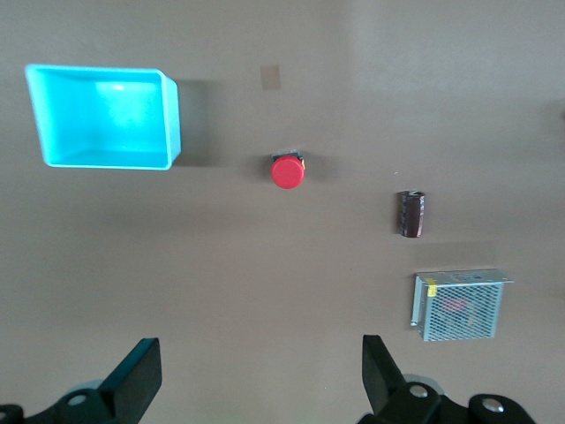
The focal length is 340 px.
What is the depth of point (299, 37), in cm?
41.7
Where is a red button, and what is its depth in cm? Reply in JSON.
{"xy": [287, 170], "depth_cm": 39.3}
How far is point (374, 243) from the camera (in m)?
0.506
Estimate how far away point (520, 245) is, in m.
0.510
